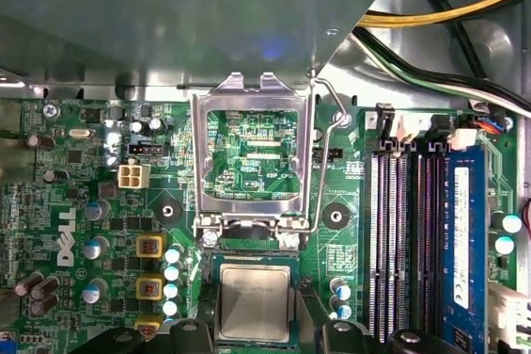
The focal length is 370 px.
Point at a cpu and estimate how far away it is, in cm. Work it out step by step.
Pixel: (256, 301)
Opposite edges: (253, 345), (254, 252)
Size in pixels = √((254 - 253)² + (345 - 252)²) = 93 px
Real size ≈ 4.0 cm
Depth = focal length × real size / size in pixels = 370 × 4.0 / 93 = 15.9 cm
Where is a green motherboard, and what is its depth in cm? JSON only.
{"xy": [351, 251], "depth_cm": 16.7}
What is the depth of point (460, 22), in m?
0.177
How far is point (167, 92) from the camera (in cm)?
17.8
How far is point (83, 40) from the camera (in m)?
0.116
